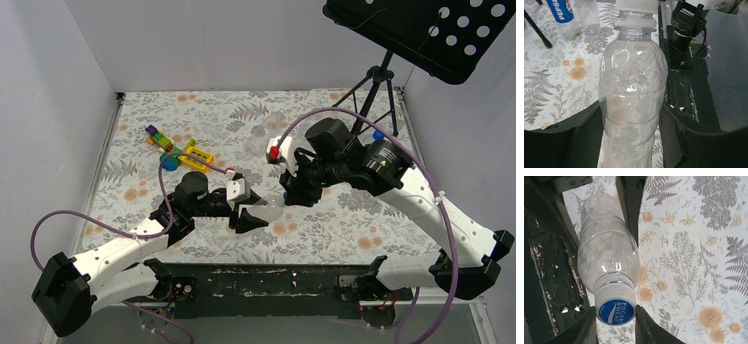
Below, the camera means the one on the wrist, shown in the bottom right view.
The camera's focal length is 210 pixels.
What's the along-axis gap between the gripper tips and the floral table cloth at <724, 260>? 21.8cm
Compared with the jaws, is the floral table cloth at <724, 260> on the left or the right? right
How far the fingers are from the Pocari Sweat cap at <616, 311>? 0.5cm
